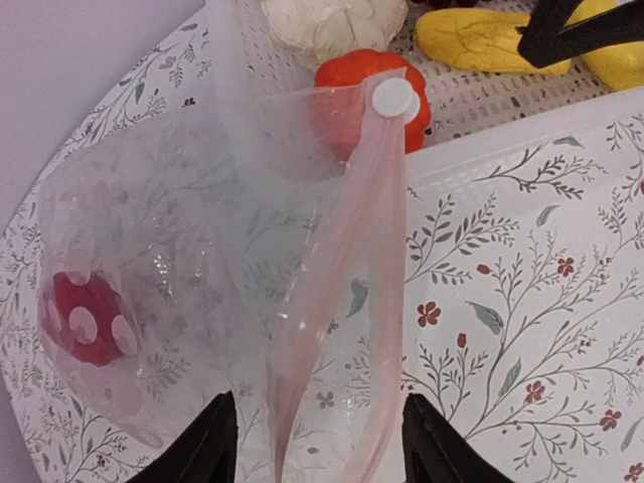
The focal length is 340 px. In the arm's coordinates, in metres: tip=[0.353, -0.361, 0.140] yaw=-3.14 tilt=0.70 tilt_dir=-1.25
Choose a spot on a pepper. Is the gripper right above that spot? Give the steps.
Pepper: pixel (347, 70)
Spot straight below the gripper: (371, 355)
Offset right in the image ≈ 0.002 m
Offset up in the image ≈ 0.164 m
Image right, in the arm's axes = (cos(yaw), sin(yaw)) = (cos(-3.14), sin(-3.14)) = (-1.000, -0.002)
Image up, in the arm's axes = (-sin(yaw), cos(yaw)) = (0.002, -1.000)
Move = offset right · image right + offset up · image up = 0.002 · (-1.000, -0.002) + 0.164 · (0.002, -1.000) = (-0.002, -0.164) m
Goal = tip + move = (0.353, -0.361) + (-0.002, -0.164) = (0.351, -0.525) m
Distance to move = √((-0.002)² + (-0.164)²) = 0.164 m
Lined up (within 0.02 m)? 0.164 ≥ 0.02, so no
